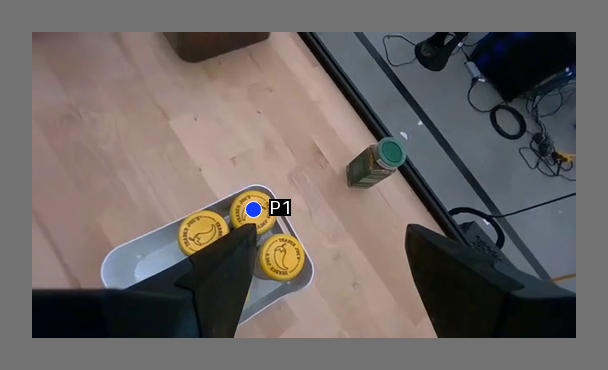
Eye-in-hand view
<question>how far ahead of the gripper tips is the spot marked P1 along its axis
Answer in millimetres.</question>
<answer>Measured along the approach axis, the fingertips are short of the spot marked P1 by 174 mm.</answer>
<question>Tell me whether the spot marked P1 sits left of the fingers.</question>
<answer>yes</answer>
